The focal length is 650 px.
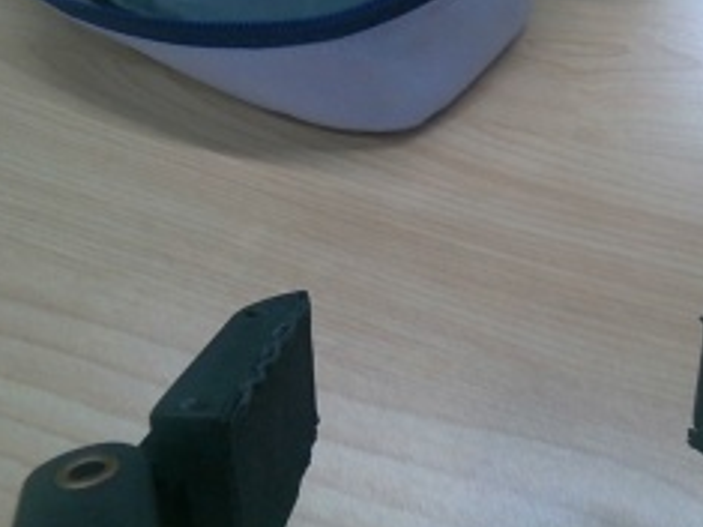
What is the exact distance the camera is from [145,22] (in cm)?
21.0

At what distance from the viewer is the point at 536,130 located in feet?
0.670

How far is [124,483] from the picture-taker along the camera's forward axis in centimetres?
6.7

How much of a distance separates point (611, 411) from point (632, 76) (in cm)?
12.5

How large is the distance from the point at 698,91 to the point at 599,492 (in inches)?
5.58

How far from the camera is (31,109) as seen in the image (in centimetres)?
25.5

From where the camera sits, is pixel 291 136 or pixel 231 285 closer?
pixel 231 285

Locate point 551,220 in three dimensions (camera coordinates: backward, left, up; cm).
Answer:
(-18.1, -5.8, 1.3)

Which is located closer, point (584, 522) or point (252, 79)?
point (584, 522)

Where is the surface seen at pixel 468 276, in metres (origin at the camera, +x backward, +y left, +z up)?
(-0.174, -0.032, -0.004)

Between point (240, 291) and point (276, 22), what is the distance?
0.246 feet

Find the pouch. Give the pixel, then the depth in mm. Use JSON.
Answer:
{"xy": [312, 31], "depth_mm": 186}

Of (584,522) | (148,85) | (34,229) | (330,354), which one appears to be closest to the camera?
(584,522)

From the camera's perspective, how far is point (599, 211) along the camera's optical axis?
7.09 inches

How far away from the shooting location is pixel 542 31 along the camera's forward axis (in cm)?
23.5

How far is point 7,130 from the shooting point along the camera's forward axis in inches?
9.82

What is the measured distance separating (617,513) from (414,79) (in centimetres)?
13.5

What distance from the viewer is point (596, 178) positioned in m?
0.188
